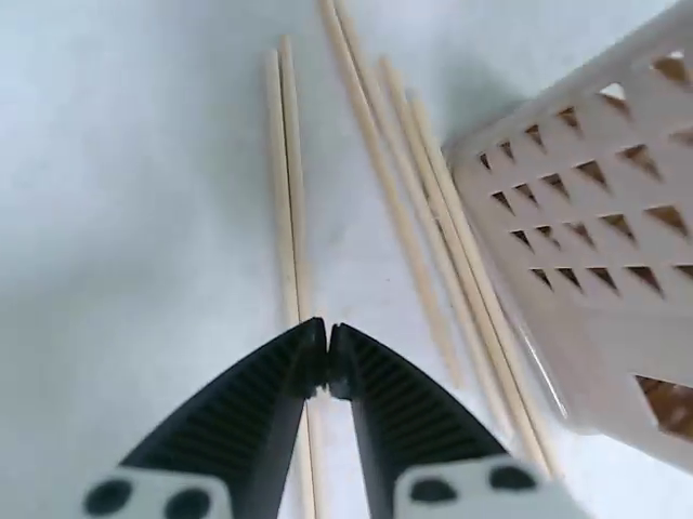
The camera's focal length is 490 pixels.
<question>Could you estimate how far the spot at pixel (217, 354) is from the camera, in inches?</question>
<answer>Approx. 7.5 in.</answer>
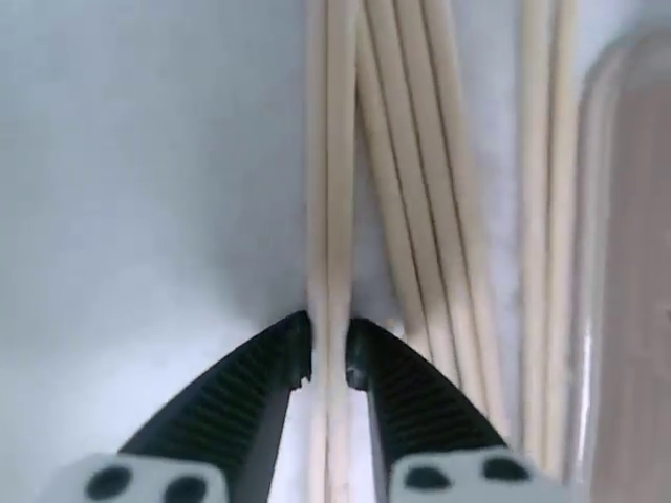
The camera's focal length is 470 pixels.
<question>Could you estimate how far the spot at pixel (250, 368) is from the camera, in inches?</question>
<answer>Approx. 4.2 in.</answer>
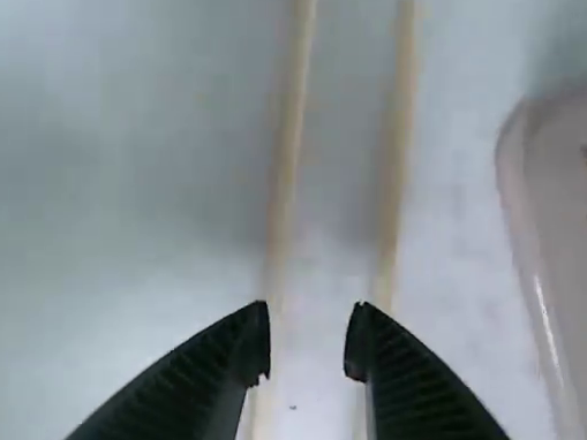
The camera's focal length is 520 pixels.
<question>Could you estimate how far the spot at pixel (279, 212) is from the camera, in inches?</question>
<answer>Approx. 5.9 in.</answer>
